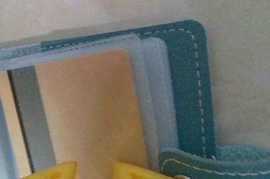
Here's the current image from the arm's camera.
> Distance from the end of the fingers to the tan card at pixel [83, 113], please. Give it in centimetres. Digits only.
2.3
